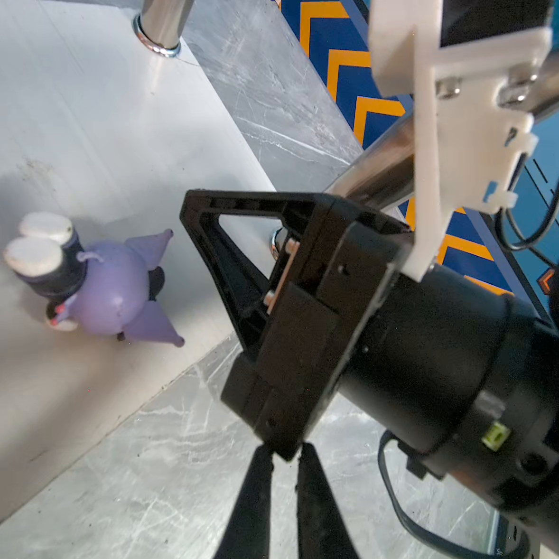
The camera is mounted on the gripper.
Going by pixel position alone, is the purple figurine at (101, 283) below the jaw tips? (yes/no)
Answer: no
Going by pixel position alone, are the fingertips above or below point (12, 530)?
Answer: above
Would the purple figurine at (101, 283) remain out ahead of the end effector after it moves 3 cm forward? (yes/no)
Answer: yes
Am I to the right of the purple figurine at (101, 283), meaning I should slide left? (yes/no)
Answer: yes
